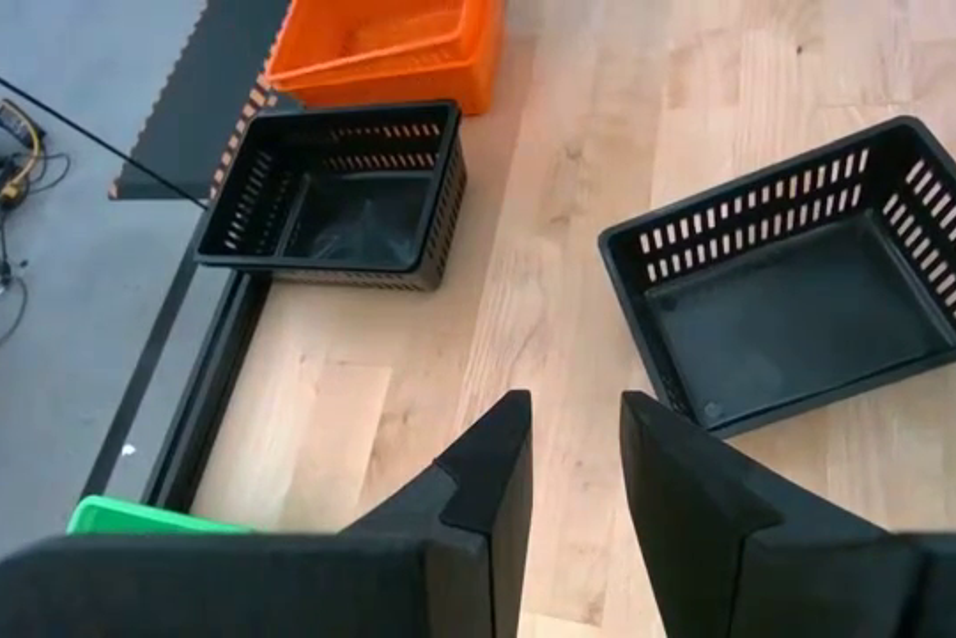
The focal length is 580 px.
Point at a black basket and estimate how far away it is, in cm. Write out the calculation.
Location: (335, 210)
Edges: (225, 179), (460, 198)
Size in the image = sqrt((460 - 225)^2 + (198 - 179)^2) = 236 px
True size ≈ 15.4 cm
Distance from the camera = focal length * true size / size in the image = 580 * 15.4 / 236 = 37.8 cm
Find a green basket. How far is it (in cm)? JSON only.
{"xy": [107, 514], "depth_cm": 29.4}
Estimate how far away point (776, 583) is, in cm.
5.2
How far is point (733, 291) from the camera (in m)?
0.308
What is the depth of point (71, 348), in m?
1.607
